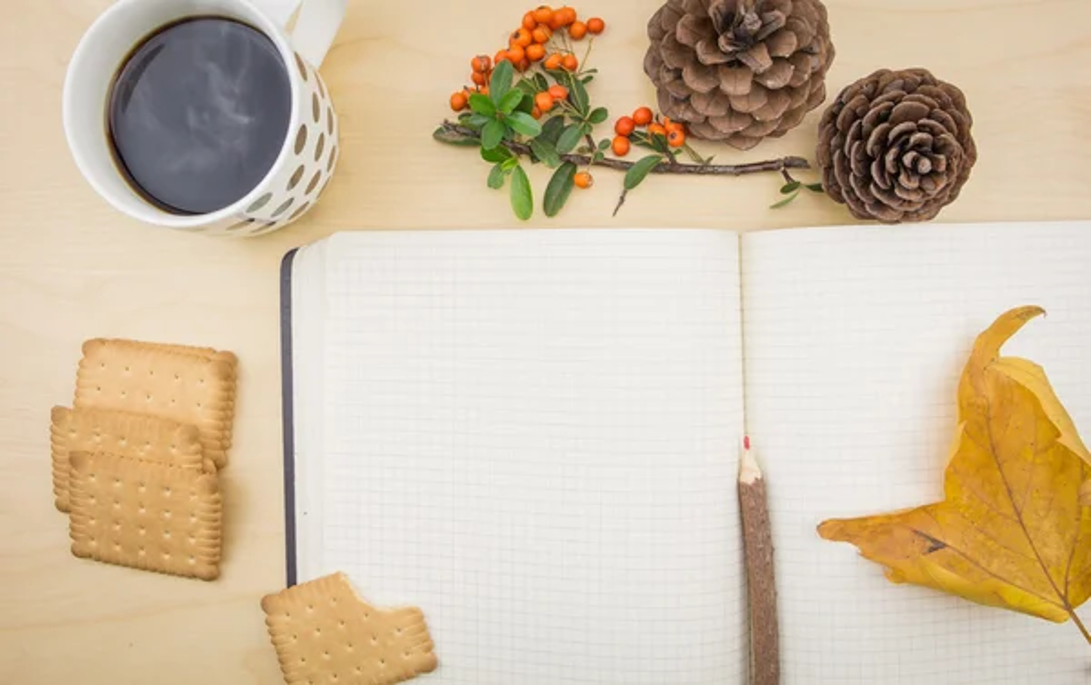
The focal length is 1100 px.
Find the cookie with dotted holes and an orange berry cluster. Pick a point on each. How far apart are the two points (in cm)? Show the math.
Cookie with dotted holes: pixel (162, 386), depth ~ 40.0 cm
Orange berry cluster: pixel (651, 129), depth ~ 39.4 cm
Offset in the image plane ~ 20.0 cm
Depth offset = 40.0 - 39.4 = 0.6 cm
Straight-line distance = sqrt(offset in the image plane**2 + depth offset**2) = sqrt(20.0**2 + 0.6**2) = 20.0 cm
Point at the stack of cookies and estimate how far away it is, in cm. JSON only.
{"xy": [146, 455], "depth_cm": 39.7}
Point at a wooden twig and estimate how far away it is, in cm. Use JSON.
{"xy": [657, 169], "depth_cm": 39.7}
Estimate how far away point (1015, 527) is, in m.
0.366
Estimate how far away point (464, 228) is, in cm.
40.2
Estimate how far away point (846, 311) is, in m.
0.384
